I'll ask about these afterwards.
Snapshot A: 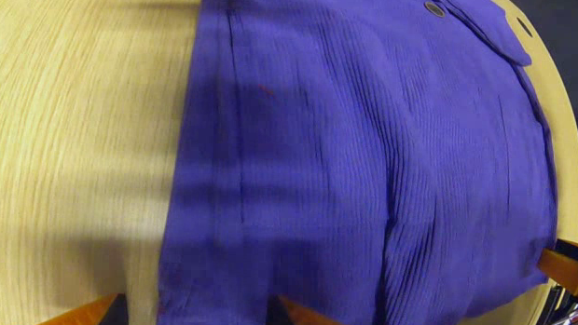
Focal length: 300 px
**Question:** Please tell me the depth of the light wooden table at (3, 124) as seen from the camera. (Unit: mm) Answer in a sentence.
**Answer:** The depth of the light wooden table at (3, 124) is 101 mm.

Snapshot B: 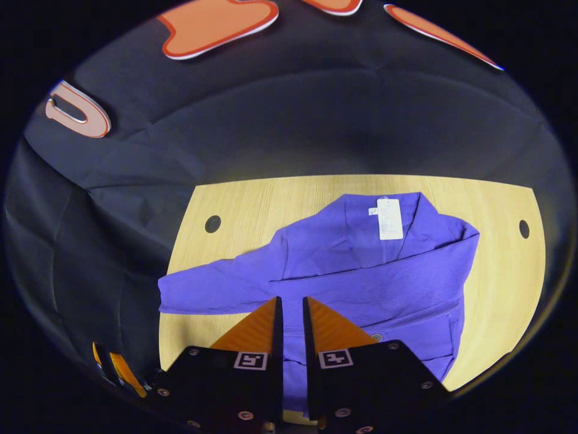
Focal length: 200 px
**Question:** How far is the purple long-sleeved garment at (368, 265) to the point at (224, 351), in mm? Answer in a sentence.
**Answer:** A string stretched from the purple long-sleeved garment at (368, 265) to the point at (224, 351) would measure 315 mm.

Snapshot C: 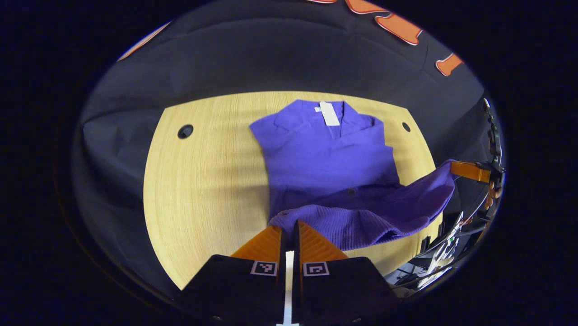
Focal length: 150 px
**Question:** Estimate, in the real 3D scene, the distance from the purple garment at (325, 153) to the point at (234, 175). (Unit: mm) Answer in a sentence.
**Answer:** The direct distance between the purple garment at (325, 153) and the point at (234, 175) works out to 232 mm.

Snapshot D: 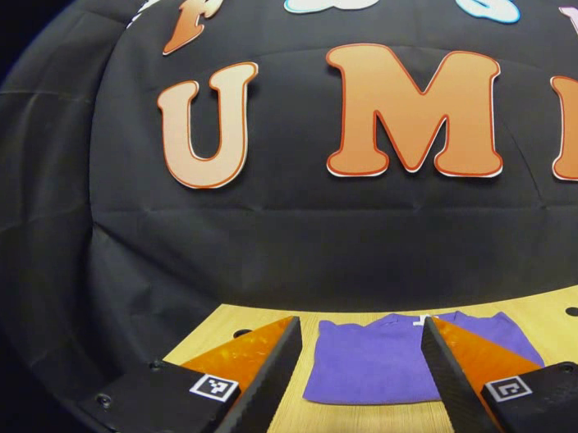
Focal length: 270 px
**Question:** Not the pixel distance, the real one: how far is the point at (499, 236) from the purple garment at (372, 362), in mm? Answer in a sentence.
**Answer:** A string stretched from the point at (499, 236) to the purple garment at (372, 362) would measure 434 mm.

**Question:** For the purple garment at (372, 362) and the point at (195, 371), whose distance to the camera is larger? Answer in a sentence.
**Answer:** Comparing the purple garment at (372, 362) with the point at (195, 371), the object at greater depth is the purple garment at (372, 362).

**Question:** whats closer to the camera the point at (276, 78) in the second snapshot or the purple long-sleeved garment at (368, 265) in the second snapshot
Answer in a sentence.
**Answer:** For the point at (276, 78) in the second snapshot versus the purple long-sleeved garment at (368, 265) in the second snapshot, closer to the camera is the point at (276, 78) in the second snapshot.

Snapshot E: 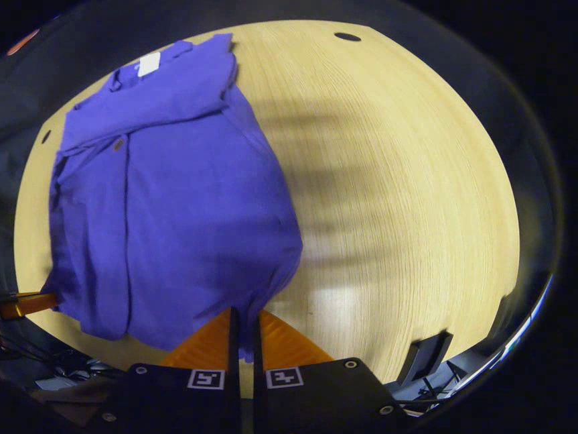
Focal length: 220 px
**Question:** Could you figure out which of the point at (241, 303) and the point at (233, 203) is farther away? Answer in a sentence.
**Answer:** Out of the point at (241, 303) and the point at (233, 203), the one further from the camera is the point at (233, 203).

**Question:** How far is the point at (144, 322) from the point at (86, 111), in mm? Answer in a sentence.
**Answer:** The estimated distance from the point at (86, 111) to the point at (144, 322) is 433 mm.

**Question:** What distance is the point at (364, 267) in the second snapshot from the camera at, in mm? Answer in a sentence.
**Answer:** The point at (364, 267) in the second snapshot sits 324 mm from the camera.

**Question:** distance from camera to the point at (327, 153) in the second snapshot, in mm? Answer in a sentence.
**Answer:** From where the picture was taken, the point at (327, 153) in the second snapshot is about 323 mm away.

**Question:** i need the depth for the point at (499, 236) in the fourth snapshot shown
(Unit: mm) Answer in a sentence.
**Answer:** The point at (499, 236) in the fourth snapshot shown has a depth from the camera of 463 mm.

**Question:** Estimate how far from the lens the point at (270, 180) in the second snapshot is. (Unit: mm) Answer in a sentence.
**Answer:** The point at (270, 180) in the second snapshot has a depth from the camera of 495 mm.

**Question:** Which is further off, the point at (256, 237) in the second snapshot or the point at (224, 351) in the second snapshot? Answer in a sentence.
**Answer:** Between the point at (224, 351) in the second snapshot and the point at (256, 237) in the second snapshot, the one that lies farther from the camera is the point at (256, 237) in the second snapshot.

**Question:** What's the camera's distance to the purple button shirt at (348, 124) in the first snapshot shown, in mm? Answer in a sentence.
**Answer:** From where the picture was taken, the purple button shirt at (348, 124) in the first snapshot shown is about 157 mm away.

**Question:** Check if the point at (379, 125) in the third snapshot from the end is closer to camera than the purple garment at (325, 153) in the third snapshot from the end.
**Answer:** No

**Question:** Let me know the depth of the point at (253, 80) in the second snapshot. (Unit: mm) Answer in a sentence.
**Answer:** The distance from the camera to the point at (253, 80) in the second snapshot is 163 mm.

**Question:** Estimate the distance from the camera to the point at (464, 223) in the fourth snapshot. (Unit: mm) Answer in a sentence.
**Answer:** The distance from the camera to the point at (464, 223) in the fourth snapshot is 482 mm.

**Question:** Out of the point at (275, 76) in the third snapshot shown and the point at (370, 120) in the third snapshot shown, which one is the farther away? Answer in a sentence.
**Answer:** Of the pair the point at (275, 76) in the third snapshot shown and the point at (370, 120) in the third snapshot shown, the one farther out is the point at (370, 120) in the third snapshot shown.

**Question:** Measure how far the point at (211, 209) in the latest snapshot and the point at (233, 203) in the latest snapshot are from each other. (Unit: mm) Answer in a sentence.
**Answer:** The point at (211, 209) in the latest snapshot and the point at (233, 203) in the latest snapshot sit about 21 mm from each other.

